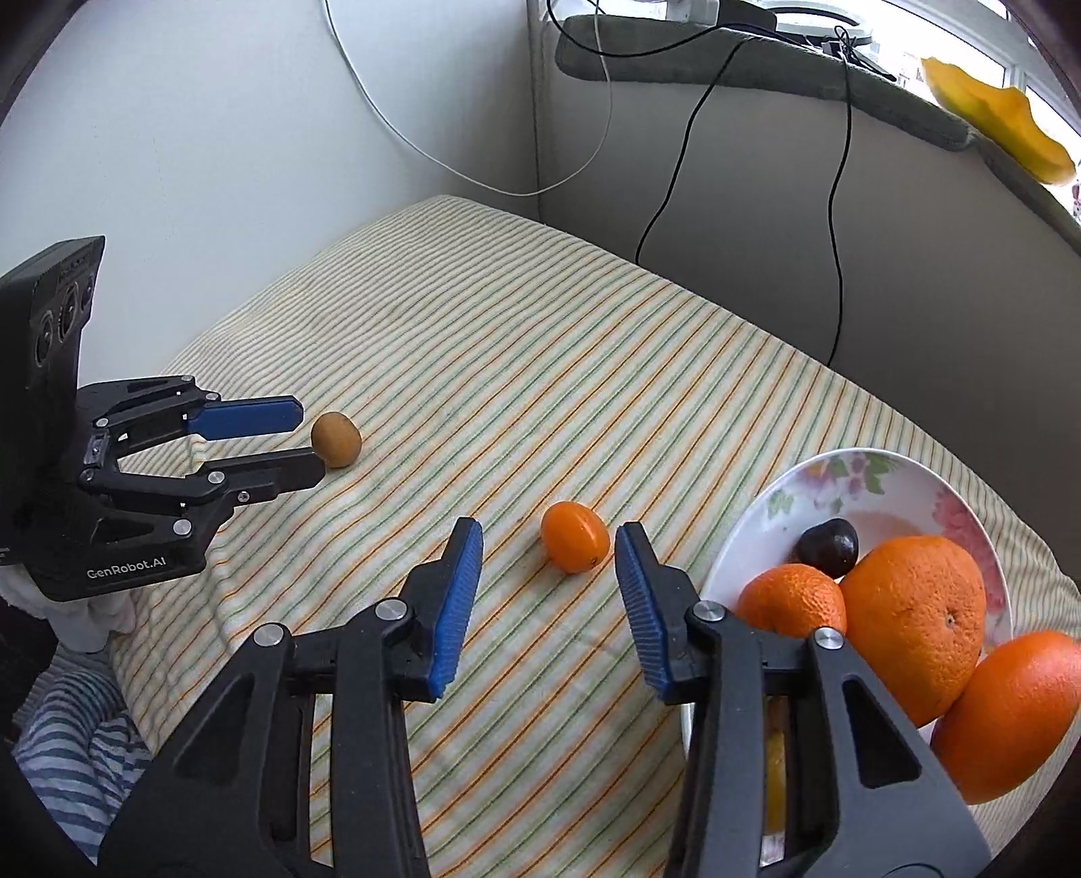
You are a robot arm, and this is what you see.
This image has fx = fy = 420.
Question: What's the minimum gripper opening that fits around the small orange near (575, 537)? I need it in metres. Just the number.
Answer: 0.023

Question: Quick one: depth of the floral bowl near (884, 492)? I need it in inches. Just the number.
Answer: 5.3

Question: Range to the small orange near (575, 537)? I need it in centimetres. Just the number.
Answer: 14.3

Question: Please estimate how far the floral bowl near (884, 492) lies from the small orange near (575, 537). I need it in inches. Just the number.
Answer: 5.4

